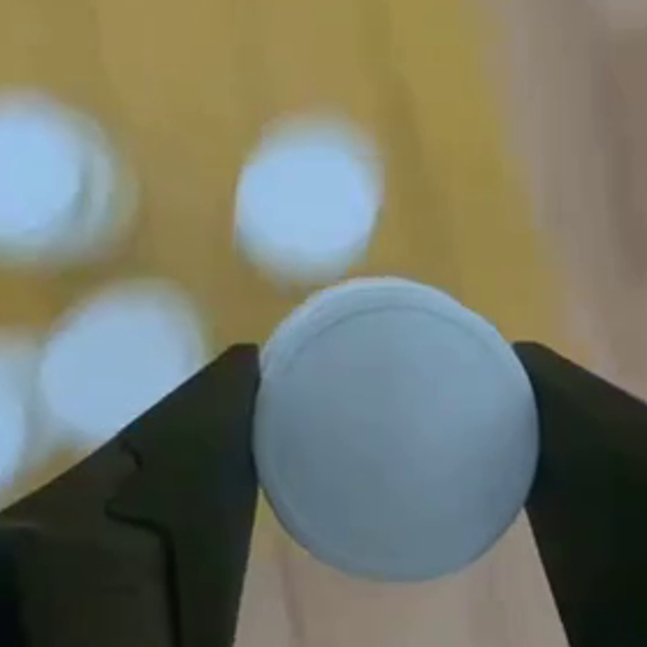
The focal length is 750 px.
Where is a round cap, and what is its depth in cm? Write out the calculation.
Location: (395, 411)
Edges: (395, 279), (395, 578)
Size in the image = 578 - 279 = 299 px
Physical size ≈ 3.6 cm
Depth = focal length * physical size / size in the image = 750 * 3.6 / 299 = 9.0 cm
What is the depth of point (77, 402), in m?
0.18
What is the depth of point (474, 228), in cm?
26.3
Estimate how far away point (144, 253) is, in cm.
25.7
